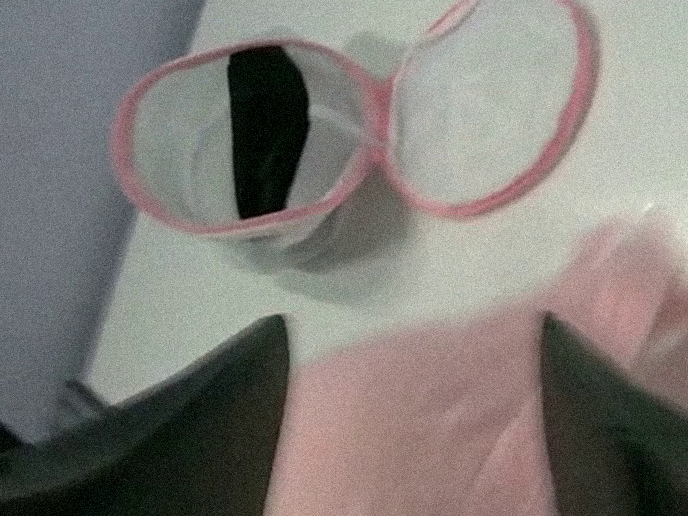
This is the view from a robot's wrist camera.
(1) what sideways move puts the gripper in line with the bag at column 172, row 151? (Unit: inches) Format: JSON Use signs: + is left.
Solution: {"left_in": 7.1}
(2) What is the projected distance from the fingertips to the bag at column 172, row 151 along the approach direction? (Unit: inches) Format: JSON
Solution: {"estimate_in": 11.4}
